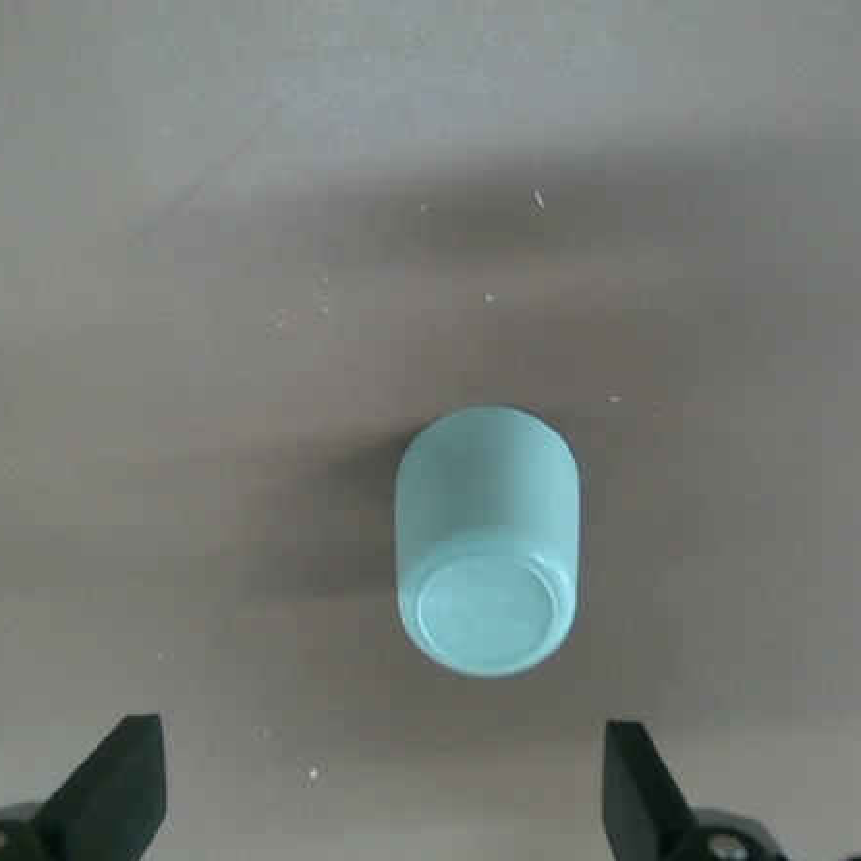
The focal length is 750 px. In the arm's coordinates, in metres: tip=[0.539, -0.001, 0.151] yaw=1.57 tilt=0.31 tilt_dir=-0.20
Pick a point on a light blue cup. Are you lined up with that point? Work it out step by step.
Light blue cup: at (485, 512)
Spot straight below the gripper: (417, 566)
Gap right in the picture ≈ 0.021 m
Gap up in the picture ≈ 0.011 m
Picture right, in the arm's axes = (cos(yaw), sin(yaw)) = (cos(1.57), sin(1.57)) = (0.001, 1.000)
Picture up, in the arm's axes = (-sin(yaw), cos(yaw)) = (-1.000, 0.001)
Move = gap right · picture right + gap up · picture up = 0.021 · (0.001, 1.000) + 0.011 · (-1.000, 0.001) = (-0.011, 0.021) m
Goal = tip + move = (0.539, -0.001) + (-0.011, 0.021) = (0.528, 0.020) m
Distance to move = √((-0.011)² + 0.021²) = 0.024 m
Lined up (within 0.02 m)? 0.024 ≥ 0.02, so no
